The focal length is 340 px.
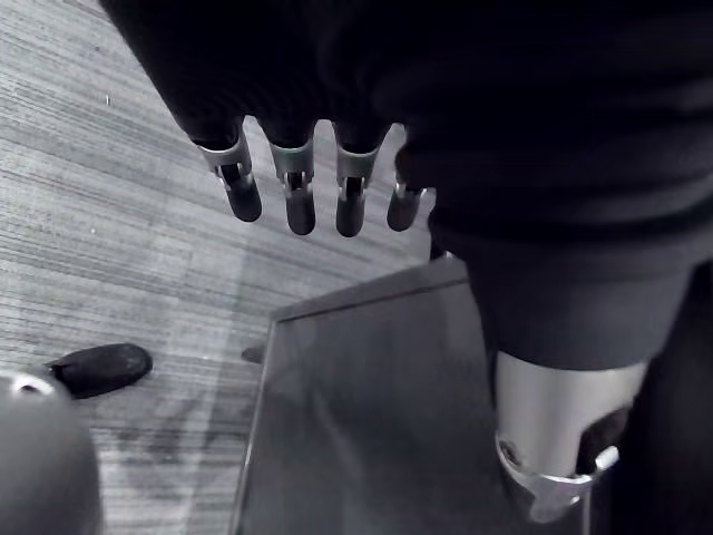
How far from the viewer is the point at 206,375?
1.908ft

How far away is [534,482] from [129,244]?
641 millimetres

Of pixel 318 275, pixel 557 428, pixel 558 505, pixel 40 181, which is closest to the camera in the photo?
pixel 557 428

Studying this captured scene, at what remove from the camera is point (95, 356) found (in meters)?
0.500

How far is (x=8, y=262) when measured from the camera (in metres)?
0.469

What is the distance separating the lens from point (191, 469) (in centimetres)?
55.1

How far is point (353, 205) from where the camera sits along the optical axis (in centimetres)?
16.2

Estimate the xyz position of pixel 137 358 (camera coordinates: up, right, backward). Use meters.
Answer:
(-0.126, -0.353, -0.524)

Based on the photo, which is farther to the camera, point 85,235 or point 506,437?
point 85,235

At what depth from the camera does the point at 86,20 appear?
557mm

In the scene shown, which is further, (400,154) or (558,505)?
(558,505)

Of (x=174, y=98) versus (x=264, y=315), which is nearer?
(x=174, y=98)

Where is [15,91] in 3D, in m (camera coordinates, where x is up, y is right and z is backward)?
(0.281, -0.529, -0.496)

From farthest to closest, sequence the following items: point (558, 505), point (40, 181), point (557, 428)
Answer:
1. point (40, 181)
2. point (558, 505)
3. point (557, 428)

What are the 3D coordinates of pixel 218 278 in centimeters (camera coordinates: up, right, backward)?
(-0.1, -26.5, -61.2)

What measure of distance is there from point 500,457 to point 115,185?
67.2cm

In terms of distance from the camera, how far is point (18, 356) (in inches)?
18.14

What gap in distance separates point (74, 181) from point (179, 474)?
49.2 cm

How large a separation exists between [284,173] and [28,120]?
0.615 metres

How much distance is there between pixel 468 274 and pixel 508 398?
28 mm

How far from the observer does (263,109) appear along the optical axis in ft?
0.279

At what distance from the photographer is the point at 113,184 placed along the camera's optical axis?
1.803ft

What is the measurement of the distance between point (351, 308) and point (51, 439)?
0.185m
